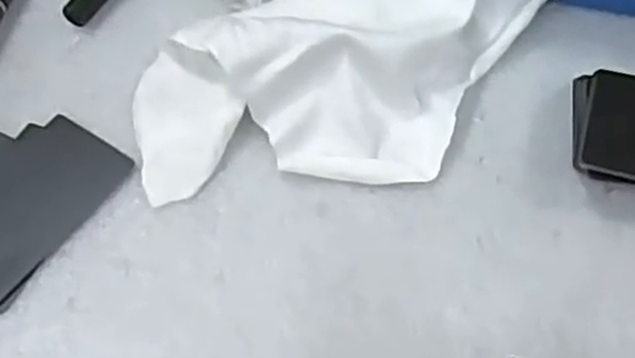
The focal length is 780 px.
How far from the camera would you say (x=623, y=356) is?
0.304 m

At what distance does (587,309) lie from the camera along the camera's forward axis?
314mm

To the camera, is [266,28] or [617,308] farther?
[266,28]

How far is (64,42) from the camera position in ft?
1.333

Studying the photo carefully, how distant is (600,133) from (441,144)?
68mm

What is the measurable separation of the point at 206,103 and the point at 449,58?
12.3 centimetres

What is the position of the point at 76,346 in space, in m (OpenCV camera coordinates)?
(-0.097, 0.067, 0.321)

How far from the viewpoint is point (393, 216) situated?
344 millimetres

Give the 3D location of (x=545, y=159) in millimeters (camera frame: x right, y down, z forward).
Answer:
(103, -9, 352)

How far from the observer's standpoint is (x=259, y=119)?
0.362 m

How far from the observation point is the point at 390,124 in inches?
14.42

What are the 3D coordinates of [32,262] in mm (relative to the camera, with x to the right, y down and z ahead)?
(-123, 36, 341)

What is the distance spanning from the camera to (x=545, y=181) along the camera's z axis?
0.346 meters

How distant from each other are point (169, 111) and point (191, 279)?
88 mm

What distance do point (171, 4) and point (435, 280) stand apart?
209 mm

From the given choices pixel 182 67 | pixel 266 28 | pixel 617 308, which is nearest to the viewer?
pixel 617 308

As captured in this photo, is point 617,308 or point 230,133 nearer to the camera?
point 617,308

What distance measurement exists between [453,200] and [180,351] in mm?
132

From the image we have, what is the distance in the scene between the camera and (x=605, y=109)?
1.091 feet

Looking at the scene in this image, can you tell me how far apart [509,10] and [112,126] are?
0.201 meters

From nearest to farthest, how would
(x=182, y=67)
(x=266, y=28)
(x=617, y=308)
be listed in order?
(x=617, y=308) → (x=266, y=28) → (x=182, y=67)

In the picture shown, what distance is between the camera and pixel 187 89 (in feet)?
1.259
